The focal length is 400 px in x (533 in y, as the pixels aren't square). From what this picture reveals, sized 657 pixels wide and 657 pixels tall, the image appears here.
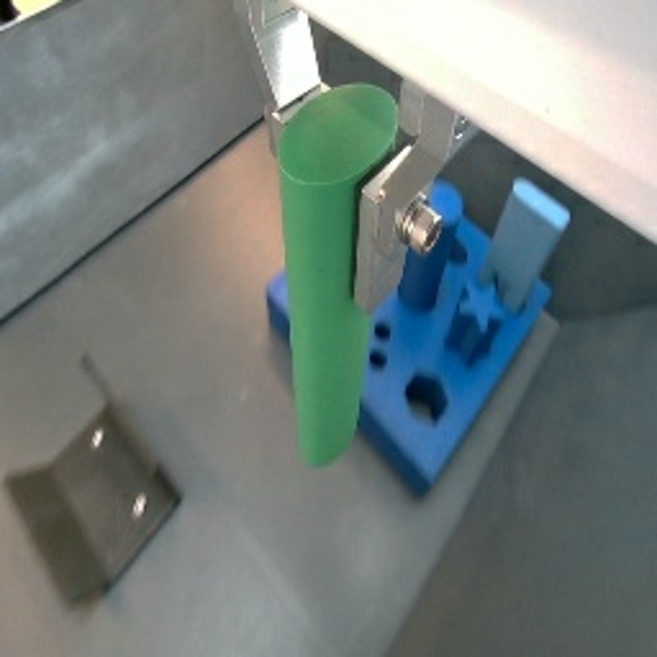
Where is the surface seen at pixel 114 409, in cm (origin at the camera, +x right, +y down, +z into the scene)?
(-19.5, 5.7, 37.5)

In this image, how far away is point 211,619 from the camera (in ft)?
1.156

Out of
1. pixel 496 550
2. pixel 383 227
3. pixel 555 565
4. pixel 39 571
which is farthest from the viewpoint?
pixel 39 571

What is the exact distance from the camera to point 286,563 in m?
0.373

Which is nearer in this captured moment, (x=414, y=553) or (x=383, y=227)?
(x=383, y=227)

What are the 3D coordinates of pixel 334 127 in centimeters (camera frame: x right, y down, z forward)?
(0.4, -4.6, 12.1)

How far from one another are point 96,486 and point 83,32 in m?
0.428

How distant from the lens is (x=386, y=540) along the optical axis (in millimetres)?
382

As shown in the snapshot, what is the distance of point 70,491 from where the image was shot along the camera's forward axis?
15.37 inches

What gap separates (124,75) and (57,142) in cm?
11.1

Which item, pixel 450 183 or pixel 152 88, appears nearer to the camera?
pixel 450 183

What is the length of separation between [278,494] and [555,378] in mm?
310

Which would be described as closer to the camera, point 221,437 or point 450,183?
point 221,437

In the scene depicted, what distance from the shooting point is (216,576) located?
0.367 metres

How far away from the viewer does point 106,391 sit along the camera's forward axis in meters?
0.382

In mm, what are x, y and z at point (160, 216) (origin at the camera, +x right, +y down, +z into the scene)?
(-224, -117, 557)

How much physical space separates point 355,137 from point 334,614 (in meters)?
0.333

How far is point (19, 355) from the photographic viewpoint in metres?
0.461

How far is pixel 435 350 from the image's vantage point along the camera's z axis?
1.353ft

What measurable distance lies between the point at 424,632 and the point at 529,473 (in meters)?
0.145

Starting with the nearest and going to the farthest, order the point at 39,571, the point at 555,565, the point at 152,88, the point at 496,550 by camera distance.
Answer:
the point at 555,565 < the point at 496,550 < the point at 39,571 < the point at 152,88

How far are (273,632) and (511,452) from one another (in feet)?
0.855

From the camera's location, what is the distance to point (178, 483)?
1.318 feet
